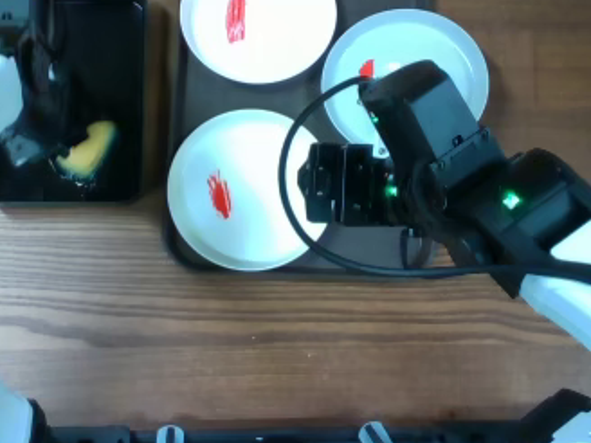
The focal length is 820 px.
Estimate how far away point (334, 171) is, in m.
0.674
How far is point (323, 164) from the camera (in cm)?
67.0
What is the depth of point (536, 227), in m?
0.490
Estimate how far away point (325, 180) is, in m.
0.671
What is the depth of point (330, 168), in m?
0.673
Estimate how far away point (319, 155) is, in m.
0.670
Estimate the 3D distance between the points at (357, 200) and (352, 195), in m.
0.007
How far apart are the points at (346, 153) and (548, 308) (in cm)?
21.2
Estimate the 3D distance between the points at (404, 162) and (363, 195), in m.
0.090
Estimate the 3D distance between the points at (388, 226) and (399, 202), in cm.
4.7
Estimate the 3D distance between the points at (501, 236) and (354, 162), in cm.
18.4
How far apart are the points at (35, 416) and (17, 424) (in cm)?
3.4
